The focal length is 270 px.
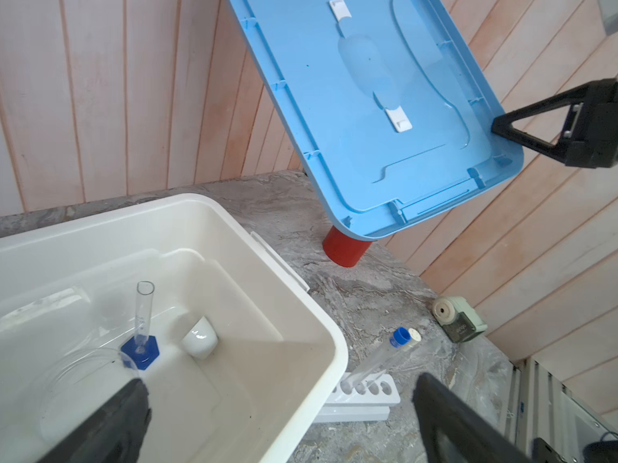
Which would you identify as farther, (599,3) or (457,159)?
(599,3)

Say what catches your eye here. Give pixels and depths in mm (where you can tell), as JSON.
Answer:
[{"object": "clear petri dish", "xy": [81, 367]}, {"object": "small white dish", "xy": [199, 340], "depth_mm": 327}, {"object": "blue-hexagon-based clear vessel", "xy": [140, 350]}, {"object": "white bin", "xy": [319, 321], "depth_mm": 253}]

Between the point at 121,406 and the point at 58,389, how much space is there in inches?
11.60

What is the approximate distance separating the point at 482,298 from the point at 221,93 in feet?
2.489

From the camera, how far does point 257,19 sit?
0.260m

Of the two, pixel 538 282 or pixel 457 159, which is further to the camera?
pixel 538 282

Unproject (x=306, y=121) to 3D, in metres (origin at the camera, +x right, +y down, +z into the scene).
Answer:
(-0.004, -0.093, 0.248)

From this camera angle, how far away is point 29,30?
0.912ft

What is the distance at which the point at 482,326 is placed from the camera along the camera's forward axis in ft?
1.940

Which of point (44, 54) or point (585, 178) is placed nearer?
point (44, 54)

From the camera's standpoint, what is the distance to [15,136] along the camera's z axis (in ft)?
1.034

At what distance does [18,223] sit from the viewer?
13.88 inches

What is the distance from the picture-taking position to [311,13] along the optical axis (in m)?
0.297

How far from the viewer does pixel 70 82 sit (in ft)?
1.080

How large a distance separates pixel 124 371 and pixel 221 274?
15.3cm

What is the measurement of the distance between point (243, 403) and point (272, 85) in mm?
343

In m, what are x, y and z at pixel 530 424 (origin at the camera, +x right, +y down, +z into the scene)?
(0.396, 0.327, 0.530)

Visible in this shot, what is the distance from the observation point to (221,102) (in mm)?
526
